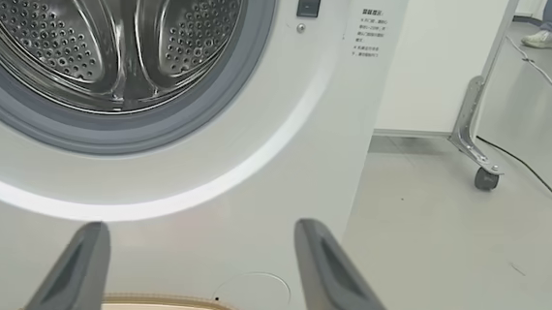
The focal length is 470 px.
### Let me know the depth of the basket seen at x=155, y=307.
A: 40.0 inches
B: 78.7 inches
C: 10.3 inches
D: 20.3 inches
D

### Estimate how far from the lens point x=478, y=309 is.
A: 69.4 inches
B: 19.0 inches
C: 36.3 inches
C

### the depth at point x=162, y=168?
A: 41.8 inches
B: 170.1 inches
C: 20.7 inches
D: 84.3 inches
C

### point x=47, y=229 or point x=480, y=300 nearer to camera
A: point x=480, y=300
B: point x=47, y=229
B

### Point x=26, y=280 or point x=237, y=284: which one is farther away from the camera?
A: point x=237, y=284
B: point x=26, y=280
A

### distance from camera to point x=225, y=206?
A: 58.9 inches
B: 36.3 inches
C: 13.7 inches
D: 22.3 inches
D

### How far does the basket seen at x=155, y=307 sit from point x=478, y=309?
A: 25.9 inches
B: 15.5 inches
A

